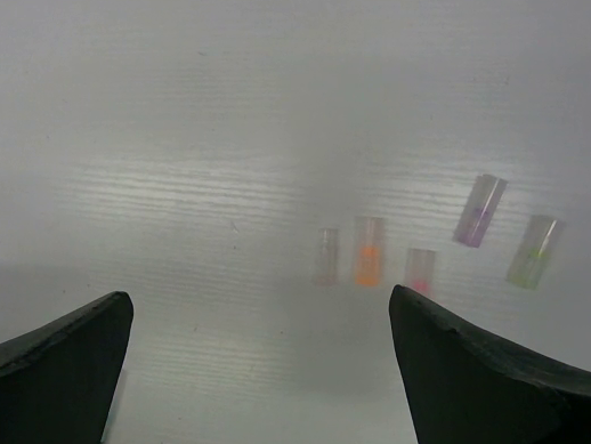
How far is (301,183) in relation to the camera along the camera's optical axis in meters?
0.263

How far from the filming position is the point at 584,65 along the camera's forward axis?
0.244m

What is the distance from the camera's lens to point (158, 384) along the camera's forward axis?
0.275m

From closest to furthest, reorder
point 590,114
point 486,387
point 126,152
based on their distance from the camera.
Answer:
point 486,387, point 590,114, point 126,152

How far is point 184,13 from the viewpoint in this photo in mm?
270

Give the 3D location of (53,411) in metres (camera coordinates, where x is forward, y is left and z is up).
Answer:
(0.093, 0.053, -0.041)

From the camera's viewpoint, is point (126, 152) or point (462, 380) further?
point (126, 152)

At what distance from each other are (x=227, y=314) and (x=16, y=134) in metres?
0.180

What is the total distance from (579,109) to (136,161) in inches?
9.83

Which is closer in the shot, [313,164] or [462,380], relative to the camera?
[462,380]

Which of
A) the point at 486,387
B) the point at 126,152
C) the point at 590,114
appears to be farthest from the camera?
the point at 126,152

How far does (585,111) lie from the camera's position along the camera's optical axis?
24.4 centimetres

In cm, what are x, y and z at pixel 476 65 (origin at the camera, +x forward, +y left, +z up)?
(25.0, -9.7, 8.4)

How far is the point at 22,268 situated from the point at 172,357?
0.384ft

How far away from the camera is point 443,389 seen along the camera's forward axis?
4.09 inches

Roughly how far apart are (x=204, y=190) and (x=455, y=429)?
0.205 meters

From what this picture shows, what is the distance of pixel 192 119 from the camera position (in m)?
0.270

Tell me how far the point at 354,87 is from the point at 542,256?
0.138 metres

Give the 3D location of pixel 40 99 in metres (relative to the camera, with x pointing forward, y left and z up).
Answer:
(0.282, 0.163, 0.078)

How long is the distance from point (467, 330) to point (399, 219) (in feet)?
0.507

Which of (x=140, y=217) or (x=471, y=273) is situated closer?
(x=471, y=273)

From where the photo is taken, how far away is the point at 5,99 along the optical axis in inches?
11.23

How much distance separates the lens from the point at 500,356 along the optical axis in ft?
0.292
